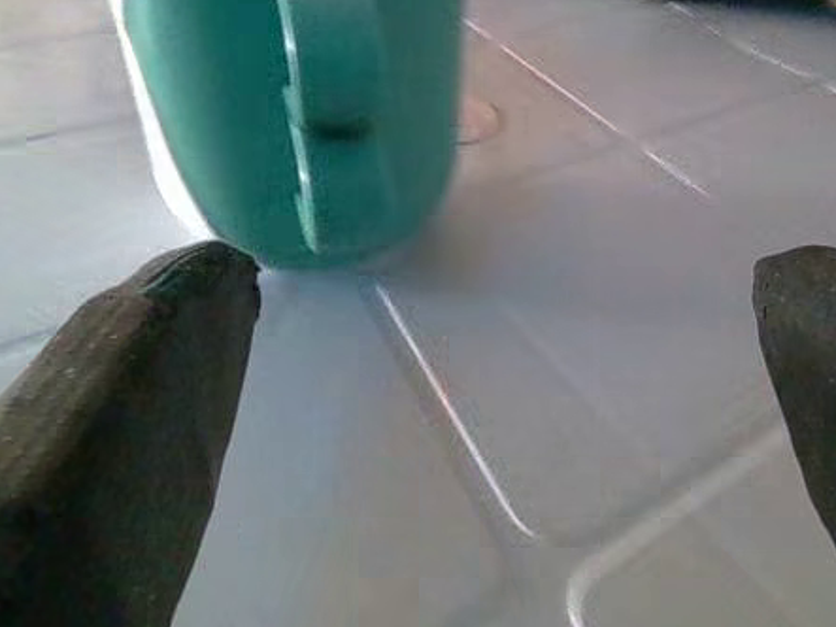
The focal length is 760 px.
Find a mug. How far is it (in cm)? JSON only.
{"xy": [300, 38], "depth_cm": 12.1}
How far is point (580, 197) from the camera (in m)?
0.225
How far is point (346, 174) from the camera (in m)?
0.132
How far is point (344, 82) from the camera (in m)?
0.126
